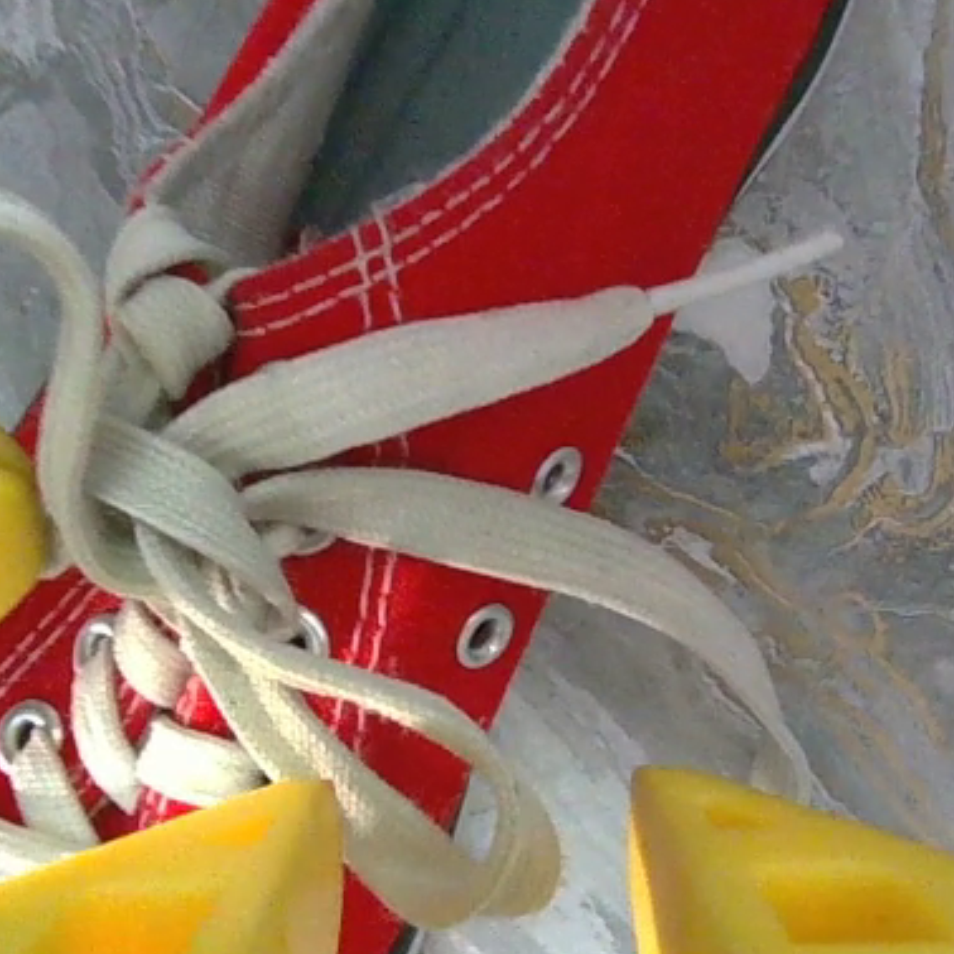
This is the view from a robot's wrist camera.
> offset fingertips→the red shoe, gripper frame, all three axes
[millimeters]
Shift 2 mm right, 62 mm up and 33 mm forward.
